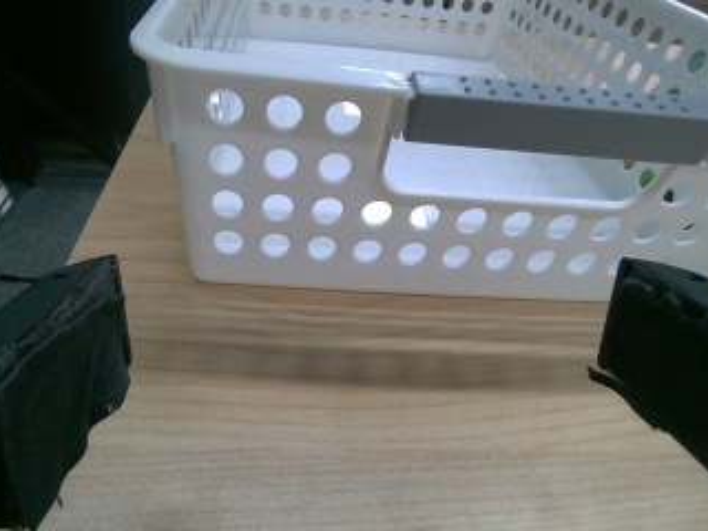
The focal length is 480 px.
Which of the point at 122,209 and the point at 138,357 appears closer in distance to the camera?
the point at 138,357

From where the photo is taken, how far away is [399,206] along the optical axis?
0.15 meters

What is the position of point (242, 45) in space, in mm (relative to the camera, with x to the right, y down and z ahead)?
(-78, -153, 325)

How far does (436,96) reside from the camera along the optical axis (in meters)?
0.11

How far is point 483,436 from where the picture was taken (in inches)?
5.42

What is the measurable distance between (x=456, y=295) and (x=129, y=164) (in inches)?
6.05

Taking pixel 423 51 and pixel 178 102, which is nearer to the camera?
pixel 178 102

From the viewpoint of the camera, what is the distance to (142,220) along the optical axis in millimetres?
183

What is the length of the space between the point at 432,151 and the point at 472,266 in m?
0.11

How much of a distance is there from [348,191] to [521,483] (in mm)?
92

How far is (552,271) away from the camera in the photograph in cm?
17.8

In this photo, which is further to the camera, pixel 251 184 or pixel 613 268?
pixel 613 268

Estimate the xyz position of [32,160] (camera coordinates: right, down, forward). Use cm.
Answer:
(-69.7, -22.8, 97.5)

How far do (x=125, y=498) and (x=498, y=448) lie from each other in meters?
0.10

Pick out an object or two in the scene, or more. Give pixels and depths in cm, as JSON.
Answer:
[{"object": "grey handle bar", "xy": [563, 118], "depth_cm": 11.9}, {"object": "basket", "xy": [310, 209], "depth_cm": 14.8}]

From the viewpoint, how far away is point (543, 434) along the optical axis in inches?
5.59

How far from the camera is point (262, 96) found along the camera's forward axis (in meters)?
0.12

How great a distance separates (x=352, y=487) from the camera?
120 mm
